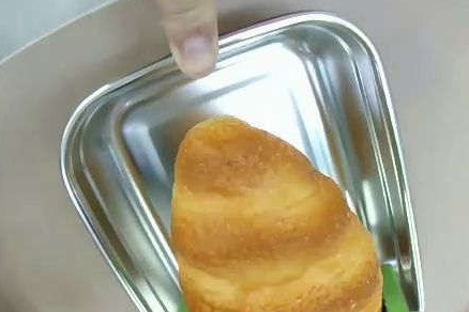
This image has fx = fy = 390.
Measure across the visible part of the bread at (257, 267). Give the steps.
True size ≈ 5.5 cm
Edge pixels: (181, 286), (374, 240)
Size in pixels = √((374 − 181)² + (286 − 240)²) = 198 px
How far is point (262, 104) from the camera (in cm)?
18.5
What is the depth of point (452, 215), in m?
0.25
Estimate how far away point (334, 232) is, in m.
0.10
